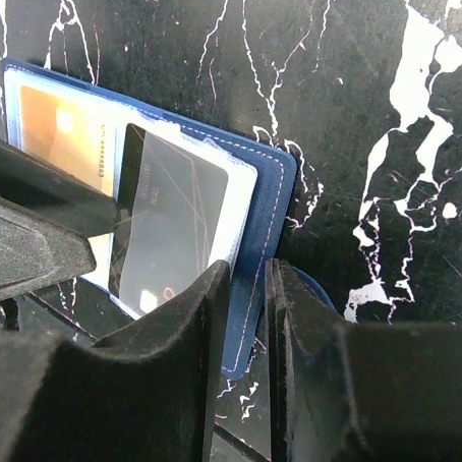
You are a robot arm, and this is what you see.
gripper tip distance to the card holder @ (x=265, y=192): 0.029 m
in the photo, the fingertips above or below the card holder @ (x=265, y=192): below
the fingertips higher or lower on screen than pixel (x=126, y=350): higher
